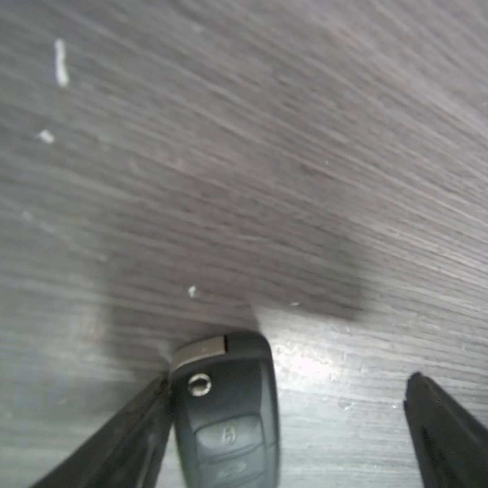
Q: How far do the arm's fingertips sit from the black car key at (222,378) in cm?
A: ~2.5 centimetres
